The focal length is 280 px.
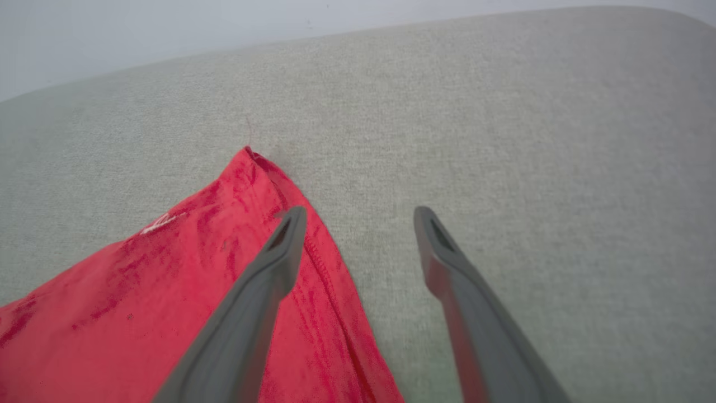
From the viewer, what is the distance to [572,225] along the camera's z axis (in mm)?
145

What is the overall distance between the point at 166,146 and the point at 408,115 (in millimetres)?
203

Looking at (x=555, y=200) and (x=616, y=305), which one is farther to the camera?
(x=555, y=200)

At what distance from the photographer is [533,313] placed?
0.419ft

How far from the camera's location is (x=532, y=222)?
0.487 ft

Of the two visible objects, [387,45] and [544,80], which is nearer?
[544,80]

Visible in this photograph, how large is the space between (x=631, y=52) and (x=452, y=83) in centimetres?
15.2

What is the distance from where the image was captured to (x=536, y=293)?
13.2cm

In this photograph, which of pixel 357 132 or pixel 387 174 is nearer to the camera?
pixel 387 174

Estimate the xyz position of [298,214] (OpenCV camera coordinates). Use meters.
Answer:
(-0.022, 0.006, 0.101)

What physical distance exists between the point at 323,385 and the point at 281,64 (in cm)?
28.0

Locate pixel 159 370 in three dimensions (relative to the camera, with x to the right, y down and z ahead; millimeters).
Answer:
(-104, 91, 139)

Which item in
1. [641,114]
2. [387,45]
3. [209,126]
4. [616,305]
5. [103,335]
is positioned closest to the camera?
[616,305]

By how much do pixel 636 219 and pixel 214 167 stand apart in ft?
0.883

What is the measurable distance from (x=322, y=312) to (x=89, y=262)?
0.557ft

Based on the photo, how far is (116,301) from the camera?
6.36 inches

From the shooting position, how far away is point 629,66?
0.202m

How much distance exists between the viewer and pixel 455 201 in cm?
16.1

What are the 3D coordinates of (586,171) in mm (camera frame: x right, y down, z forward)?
(137, -16, 159)

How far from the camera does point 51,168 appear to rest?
25.0cm

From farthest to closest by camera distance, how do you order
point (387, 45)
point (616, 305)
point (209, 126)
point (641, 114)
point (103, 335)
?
point (387, 45) → point (209, 126) → point (641, 114) → point (103, 335) → point (616, 305)

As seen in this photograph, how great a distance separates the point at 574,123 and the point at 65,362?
347 mm

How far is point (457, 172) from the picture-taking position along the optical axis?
0.171m
